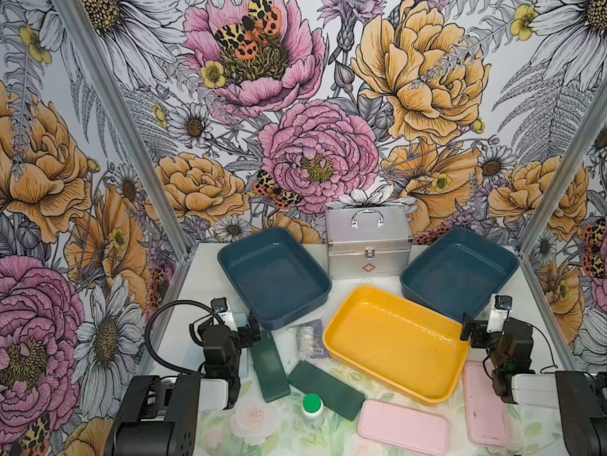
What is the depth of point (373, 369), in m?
0.908
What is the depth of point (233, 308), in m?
1.082
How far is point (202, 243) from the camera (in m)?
1.263
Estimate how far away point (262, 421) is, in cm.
87.0
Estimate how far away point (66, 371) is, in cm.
73.8
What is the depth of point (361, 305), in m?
1.058
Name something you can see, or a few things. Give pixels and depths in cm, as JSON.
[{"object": "dark green pencil case upright", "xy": [273, 384], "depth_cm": 91.4}, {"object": "yellow storage tray", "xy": [368, 328], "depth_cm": 102.7}, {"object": "dark green pencil case slanted", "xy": [343, 400], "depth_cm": 88.2}, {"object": "green cap white bottle", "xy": [312, 404], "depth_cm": 79.2}, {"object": "small clear packet", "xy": [311, 343], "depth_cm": 96.5}]
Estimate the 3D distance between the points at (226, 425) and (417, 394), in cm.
46.3
